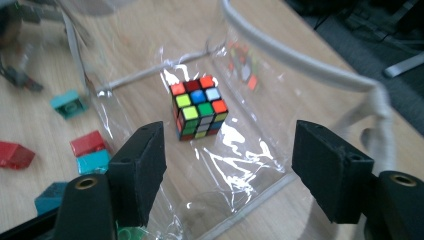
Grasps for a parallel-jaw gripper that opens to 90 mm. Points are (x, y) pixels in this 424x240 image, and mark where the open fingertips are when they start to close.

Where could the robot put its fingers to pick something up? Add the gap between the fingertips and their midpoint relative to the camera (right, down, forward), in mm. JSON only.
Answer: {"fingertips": [[47, 103], [78, 126]], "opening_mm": 56, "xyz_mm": [-190, -7, 276]}

